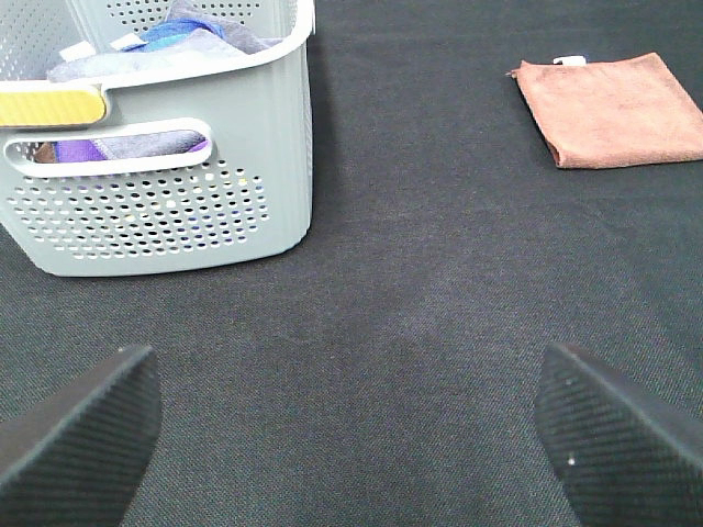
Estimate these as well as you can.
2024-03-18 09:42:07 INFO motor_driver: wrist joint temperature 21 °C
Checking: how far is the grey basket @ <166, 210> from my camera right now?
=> approximately 36.5 centimetres
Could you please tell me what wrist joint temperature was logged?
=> 21 °C
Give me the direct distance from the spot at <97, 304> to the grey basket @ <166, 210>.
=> approximately 10.7 centimetres
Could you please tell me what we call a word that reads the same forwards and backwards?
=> A palindrome
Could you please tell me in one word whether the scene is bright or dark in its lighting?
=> Bright
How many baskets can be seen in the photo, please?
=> There is one basket in view.
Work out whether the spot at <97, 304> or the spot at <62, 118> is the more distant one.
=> the spot at <97, 304>
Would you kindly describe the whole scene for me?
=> A light grey plastic basket with a yellow handle piece sits at the upper left, holding several pieces of cloth. A folded orange-brown cloth lies at the upper right on a dark fabric surface. Two dark gripper fingers reach in from the lower corners.
